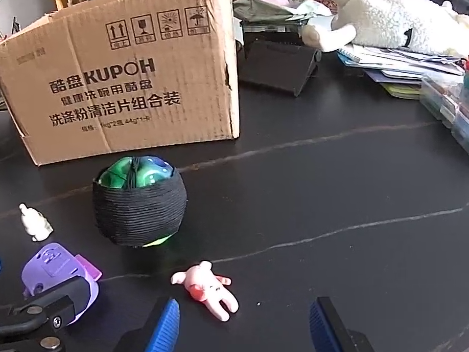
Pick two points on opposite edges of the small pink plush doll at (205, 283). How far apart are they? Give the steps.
Physical size ≈ 3.6 cm
Edges: (187, 270), (238, 308)
Apparent size = √((238 − 187)² + (308 − 270)²) = 64 px
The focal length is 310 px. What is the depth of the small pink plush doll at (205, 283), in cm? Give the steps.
Distance from the camera = focal length × physical size / apparent size = 310 × 3.6 / 64 = 17.4 cm
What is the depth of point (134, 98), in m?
0.253
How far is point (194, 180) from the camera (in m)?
0.260
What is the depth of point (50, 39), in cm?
19.8
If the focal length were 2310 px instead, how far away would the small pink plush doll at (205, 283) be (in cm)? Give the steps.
Distance from the camera = focal length × physical size / apparent size = 2310 × 3.6 / 64 = 129.9 cm
